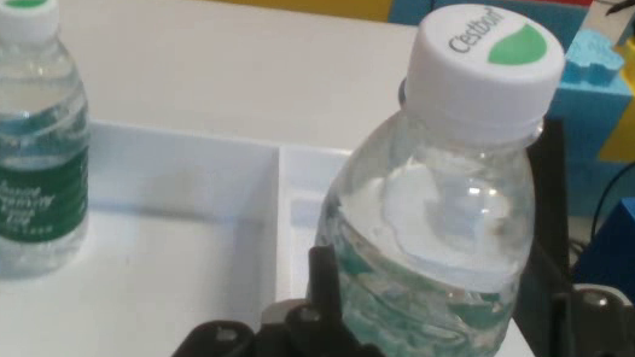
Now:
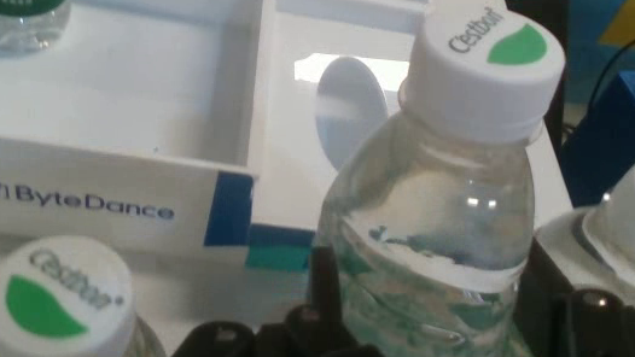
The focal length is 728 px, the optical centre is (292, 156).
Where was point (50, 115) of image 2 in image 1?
[69, 340]
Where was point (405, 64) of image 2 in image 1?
hidden
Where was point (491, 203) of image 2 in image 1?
moved
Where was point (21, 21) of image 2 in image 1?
[41, 245]
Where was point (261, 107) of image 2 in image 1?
hidden
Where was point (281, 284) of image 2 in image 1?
out of view
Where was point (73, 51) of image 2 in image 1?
[90, 264]
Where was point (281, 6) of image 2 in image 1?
[296, 219]
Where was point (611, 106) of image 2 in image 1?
[617, 233]
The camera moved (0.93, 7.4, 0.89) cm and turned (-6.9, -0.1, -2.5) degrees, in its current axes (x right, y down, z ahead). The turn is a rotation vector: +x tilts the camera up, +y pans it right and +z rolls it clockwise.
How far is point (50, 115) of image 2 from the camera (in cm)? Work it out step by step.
In image 1: (69, 340)
Lens distortion: small
With the camera's turn undone = (69, 340) rotated by (6.9, 0.1, 2.5) degrees = (69, 239)
Disparity in y = 239 - 115 = 124 px
Pixels from centre = 239 - 156 = 83 px
Depth = (focal length × move down - pixels from centre × move ahead) / disparity = (728 × 7.4 - 83 × 0.89) / 124 = (5387.2 - 73.87) / 124 = 5313.33 / 124 = 42.8 cm
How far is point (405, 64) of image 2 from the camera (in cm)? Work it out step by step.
In image 1: hidden, so can't triangulate
Depth by eye ≈ 42.0 cm
